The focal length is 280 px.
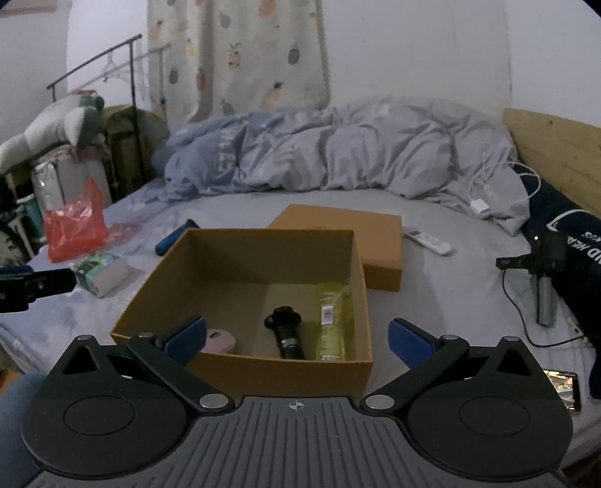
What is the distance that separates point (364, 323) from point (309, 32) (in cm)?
144.2

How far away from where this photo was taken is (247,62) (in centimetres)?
124.4

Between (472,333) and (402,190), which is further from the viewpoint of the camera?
(402,190)

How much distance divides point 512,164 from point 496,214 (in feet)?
0.996

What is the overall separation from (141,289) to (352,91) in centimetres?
131.3

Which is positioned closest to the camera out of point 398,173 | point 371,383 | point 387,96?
point 371,383

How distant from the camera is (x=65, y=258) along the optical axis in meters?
0.613

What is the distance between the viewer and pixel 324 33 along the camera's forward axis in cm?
110.6

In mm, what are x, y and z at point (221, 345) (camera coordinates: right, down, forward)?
(-100, 125, 354)

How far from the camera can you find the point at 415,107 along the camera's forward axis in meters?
0.964

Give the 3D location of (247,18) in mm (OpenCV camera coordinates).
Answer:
(-263, -1245, 1115)

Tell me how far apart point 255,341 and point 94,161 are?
1326 millimetres

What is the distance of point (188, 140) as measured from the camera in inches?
48.25

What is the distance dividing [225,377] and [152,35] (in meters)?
1.906

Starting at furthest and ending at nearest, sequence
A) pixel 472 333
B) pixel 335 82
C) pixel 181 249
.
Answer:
1. pixel 335 82
2. pixel 181 249
3. pixel 472 333

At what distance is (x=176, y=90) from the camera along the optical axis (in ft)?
4.460

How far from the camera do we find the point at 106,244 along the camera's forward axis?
2.245 feet

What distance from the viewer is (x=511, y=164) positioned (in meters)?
0.795

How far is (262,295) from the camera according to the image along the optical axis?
0.474 metres

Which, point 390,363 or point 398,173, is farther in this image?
point 398,173

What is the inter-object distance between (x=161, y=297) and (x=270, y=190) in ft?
2.211

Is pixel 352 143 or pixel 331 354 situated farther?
pixel 352 143

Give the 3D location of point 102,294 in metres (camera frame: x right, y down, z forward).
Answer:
(-0.399, 0.088, 0.479)
